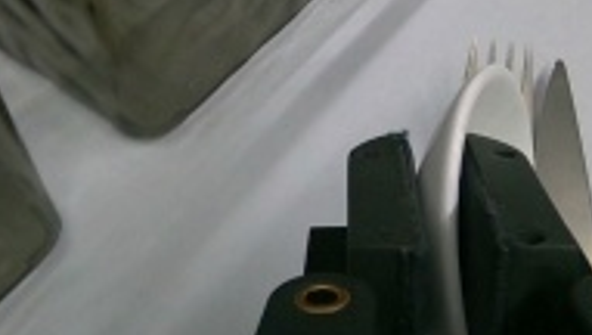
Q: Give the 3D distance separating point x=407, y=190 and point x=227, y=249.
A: Best guess: 92 mm.
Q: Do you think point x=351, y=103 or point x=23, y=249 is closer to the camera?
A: Point x=23, y=249 is nearer.
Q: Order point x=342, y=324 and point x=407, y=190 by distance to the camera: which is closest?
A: Point x=342, y=324 is the nearer one.
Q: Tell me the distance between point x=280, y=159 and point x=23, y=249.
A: Around 67 mm, point to point.
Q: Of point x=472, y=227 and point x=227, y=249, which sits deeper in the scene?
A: Probably point x=227, y=249.
